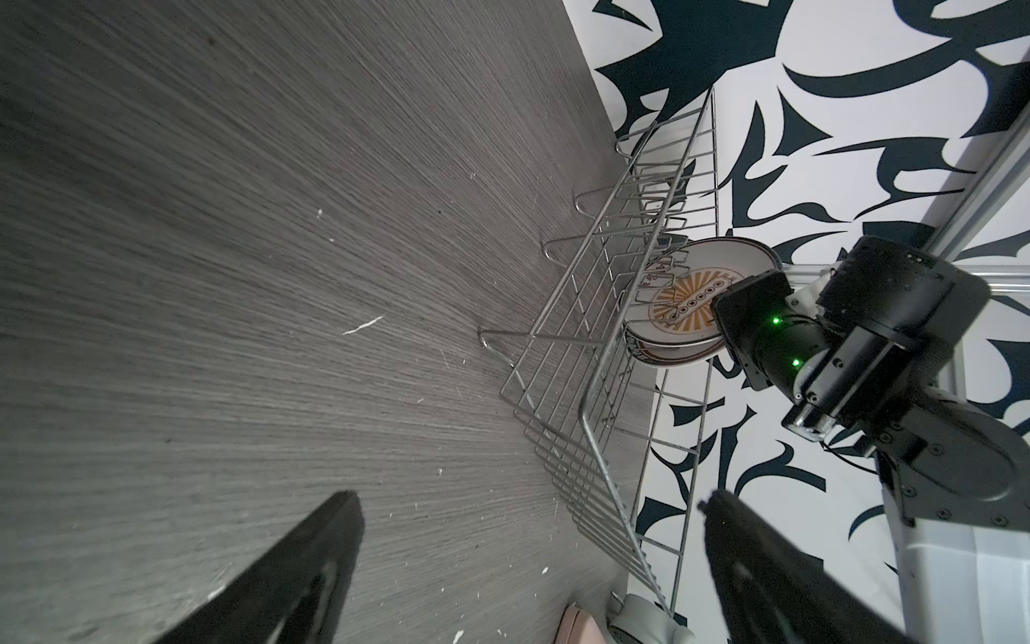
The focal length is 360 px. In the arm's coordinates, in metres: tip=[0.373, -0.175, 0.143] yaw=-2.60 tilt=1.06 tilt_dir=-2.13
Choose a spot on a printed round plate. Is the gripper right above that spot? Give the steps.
Printed round plate: at (670, 318)
Where the gripper would land: (281, 419)
Offset right in the picture ≈ 0.421 m
Offset up in the picture ≈ 0.016 m
Picture right, in the arm's axes = (cos(yaw), sin(yaw)) = (cos(-2.60), sin(-2.60)) = (-0.857, -0.516)
Picture up, in the arm's axes = (-sin(yaw), cos(yaw)) = (0.516, -0.857)
Move = offset right × picture right + offset up × picture up = 0.421 × (-0.857, -0.516) + 0.016 × (0.516, -0.857) = (-0.353, -0.231) m
Target = tip + move = (0.373, -0.175) + (-0.353, -0.231) = (0.020, -0.406) m
Length of the move = √((-0.353)² + (-0.231)²) = 0.422 m
Lined up (within 0.02 m)? 0.422 ≥ 0.02, so no
